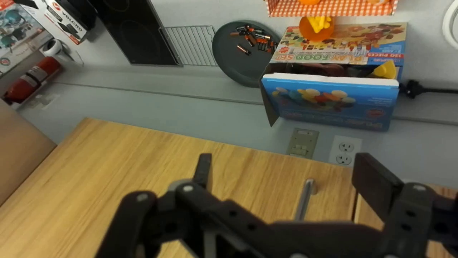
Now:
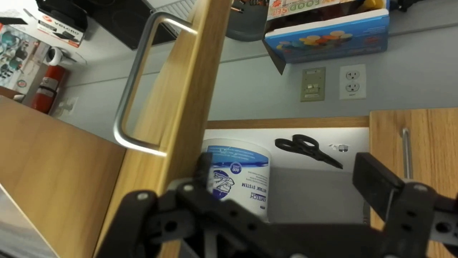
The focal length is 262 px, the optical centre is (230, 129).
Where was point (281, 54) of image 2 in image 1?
[276, 104]
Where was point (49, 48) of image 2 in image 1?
[51, 38]
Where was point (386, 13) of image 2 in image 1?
[396, 84]
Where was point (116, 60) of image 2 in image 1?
[113, 70]
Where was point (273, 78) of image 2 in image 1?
[261, 128]
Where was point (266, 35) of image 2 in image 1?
[264, 76]
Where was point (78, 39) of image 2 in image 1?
[80, 36]
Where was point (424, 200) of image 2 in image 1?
on the gripper
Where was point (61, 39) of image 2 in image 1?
[64, 31]
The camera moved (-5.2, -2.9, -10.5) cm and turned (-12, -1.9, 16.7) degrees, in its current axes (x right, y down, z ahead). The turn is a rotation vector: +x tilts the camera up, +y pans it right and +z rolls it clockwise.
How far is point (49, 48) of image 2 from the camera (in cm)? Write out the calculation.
In image 1: (51, 38)
Lens distortion: small
Corrected for the turn = (51, 38) rotated by (12, 1.9, -16.7) degrees = (23, 35)
Shift in x = 23 - 49 = -26 px
Pixels from centre = 23 - 230 = -207 px
Depth = (focal length * move right - pixels from centre * move ahead) / shift = (262 * (-5.2) - (-207) * (-10.5)) / (-26) = (-1362.4 - 2173.5) / (-26) = -3535.9 / (-26) = 136.0 cm
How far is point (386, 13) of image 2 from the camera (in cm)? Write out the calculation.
In image 1: (396, 84)
Lens distortion: small
Corrected for the turn = (396, 84) rotated by (12, 1.9, -16.7) degrees = (392, -30)
Shift in y = -30 - 13 = -43 px
Pixels from centre = -30 - 129 = -159 px
Depth = (focal length * move down - pixels from centre * move ahead) / shift = (262 * (-2.9) - (-159) * (-10.5)) / (-43) = (-759.8 - 1669.5) / (-43) = -2429.3 / (-43) = 56.5 cm
